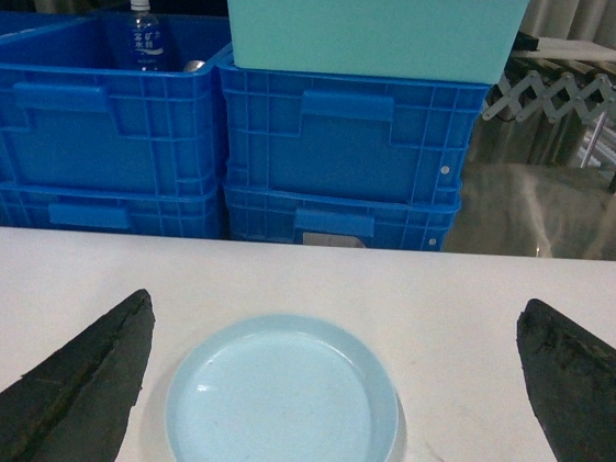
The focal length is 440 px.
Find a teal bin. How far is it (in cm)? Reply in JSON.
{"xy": [370, 17], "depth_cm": 45.6}
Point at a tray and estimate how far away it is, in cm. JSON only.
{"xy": [282, 396], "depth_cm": 37.2}
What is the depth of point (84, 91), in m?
0.476
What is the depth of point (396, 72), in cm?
48.7
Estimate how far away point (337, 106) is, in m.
0.506
